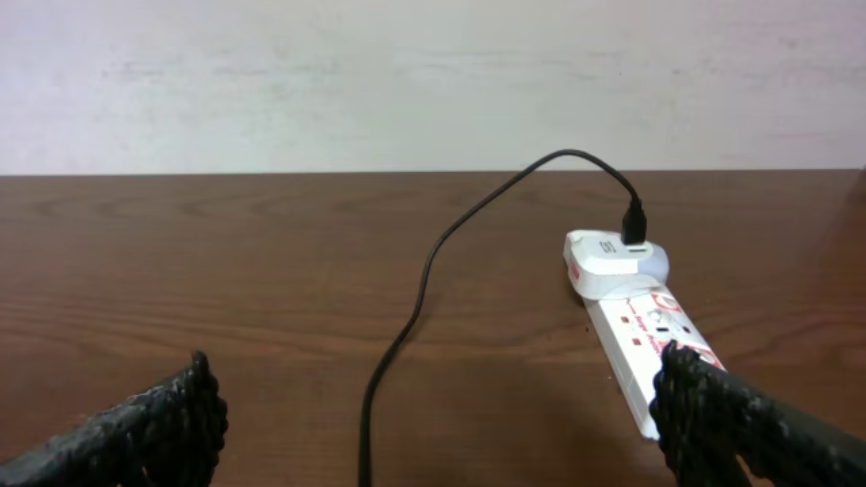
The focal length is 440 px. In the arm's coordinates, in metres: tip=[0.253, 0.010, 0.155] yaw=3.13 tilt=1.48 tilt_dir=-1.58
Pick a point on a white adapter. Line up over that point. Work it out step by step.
White adapter: pixel (617, 272)
Spot straight below the gripper: below the image
Error right in the image ≈ 0.134 m
Error up in the image ≈ 0.204 m
Image right, in the arm's axes = (cos(yaw), sin(yaw)) = (cos(3.13), sin(3.13)) = (-1.000, 0.012)
Image up, in the arm's axes = (-sin(yaw), cos(yaw)) = (-0.012, -1.000)
Move = error right × image right + error up × image up = 0.134 × (-1.000, 0.012) + 0.204 × (-0.012, -1.000) = (-0.136, -0.202) m
New position = tip + move = (0.253, 0.010) + (-0.136, -0.202) = (0.117, -0.192) m
Length of the move = √((-0.136)² + (-0.202)²) = 0.244 m
Lined up already (within 0.02 m)? 0.244 ≥ 0.02, so no
